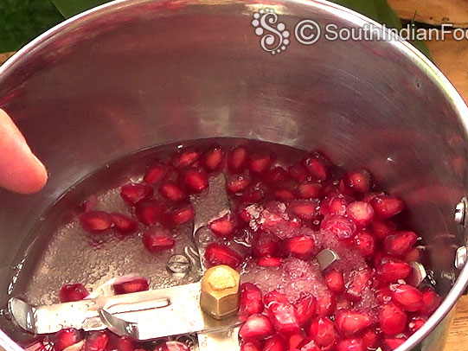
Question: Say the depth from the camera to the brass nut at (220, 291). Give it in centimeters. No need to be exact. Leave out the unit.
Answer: 33

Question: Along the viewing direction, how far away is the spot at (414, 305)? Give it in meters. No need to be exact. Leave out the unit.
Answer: 0.34

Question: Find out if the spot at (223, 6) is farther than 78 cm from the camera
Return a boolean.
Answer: false

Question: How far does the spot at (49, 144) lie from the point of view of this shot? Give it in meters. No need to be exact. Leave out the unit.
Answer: 0.37

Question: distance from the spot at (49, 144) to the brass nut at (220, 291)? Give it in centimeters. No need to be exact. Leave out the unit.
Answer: 8

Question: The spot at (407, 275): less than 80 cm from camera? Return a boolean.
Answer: true

